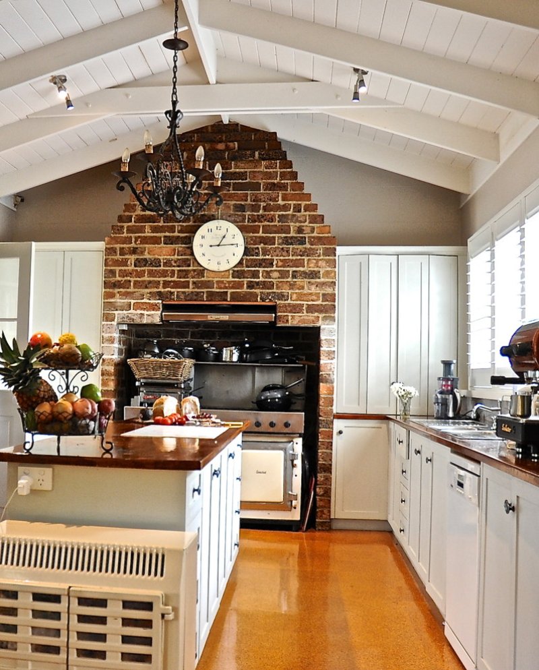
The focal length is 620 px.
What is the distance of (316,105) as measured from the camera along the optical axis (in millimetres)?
4301

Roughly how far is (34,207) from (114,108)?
5.90ft

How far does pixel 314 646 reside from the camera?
282 cm

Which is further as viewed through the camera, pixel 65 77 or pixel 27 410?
pixel 65 77

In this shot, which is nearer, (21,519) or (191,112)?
(21,519)

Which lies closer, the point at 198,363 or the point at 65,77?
the point at 65,77

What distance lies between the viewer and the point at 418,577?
3.76 m

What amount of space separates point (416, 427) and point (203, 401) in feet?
7.20

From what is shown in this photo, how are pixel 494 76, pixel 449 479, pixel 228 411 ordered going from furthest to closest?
pixel 228 411 → pixel 494 76 → pixel 449 479

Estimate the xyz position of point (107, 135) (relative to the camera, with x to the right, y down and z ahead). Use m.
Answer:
(-1.37, -1.68, 5.20)

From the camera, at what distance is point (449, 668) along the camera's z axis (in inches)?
103

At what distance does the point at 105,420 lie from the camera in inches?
97.0

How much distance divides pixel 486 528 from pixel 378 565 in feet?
6.27

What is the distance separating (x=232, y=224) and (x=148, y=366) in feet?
4.38

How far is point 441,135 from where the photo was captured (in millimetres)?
4344

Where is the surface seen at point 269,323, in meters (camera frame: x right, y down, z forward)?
(0.00, -0.10, 5.30)

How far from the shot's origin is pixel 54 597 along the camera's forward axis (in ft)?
6.45

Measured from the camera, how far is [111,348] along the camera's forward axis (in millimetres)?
5066

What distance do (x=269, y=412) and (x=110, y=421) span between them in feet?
5.06

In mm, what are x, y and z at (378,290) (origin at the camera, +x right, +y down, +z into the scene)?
(896, -367, 5039)

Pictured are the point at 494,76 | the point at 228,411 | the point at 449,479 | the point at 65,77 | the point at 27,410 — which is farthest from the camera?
the point at 228,411

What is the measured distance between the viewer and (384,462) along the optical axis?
16.2ft

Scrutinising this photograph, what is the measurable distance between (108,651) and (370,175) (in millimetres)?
4581
